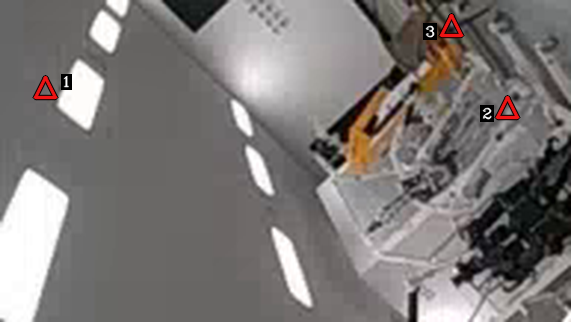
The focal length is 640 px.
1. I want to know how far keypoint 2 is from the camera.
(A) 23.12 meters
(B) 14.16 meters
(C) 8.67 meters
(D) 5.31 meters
(D)
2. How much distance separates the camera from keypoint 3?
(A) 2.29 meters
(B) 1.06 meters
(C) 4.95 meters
(C)
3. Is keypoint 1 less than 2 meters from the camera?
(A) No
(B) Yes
(A)
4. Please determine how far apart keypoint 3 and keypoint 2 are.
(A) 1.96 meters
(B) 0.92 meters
(B)
